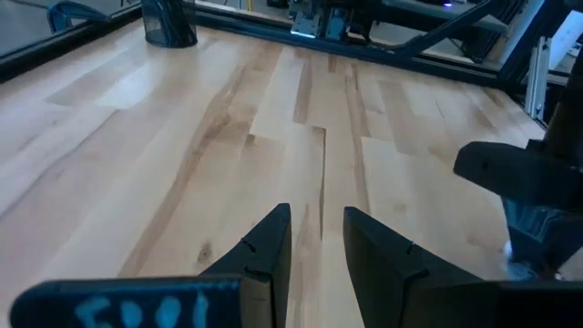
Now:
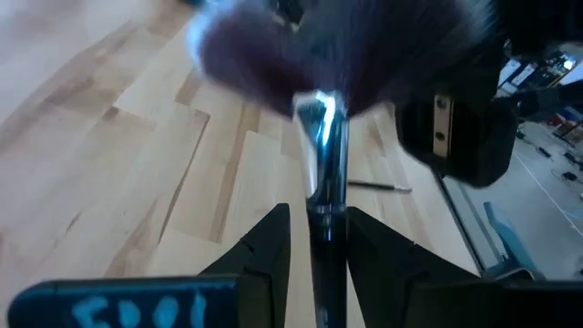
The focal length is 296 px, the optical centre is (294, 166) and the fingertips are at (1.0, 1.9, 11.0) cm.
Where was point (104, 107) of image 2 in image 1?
[243, 135]
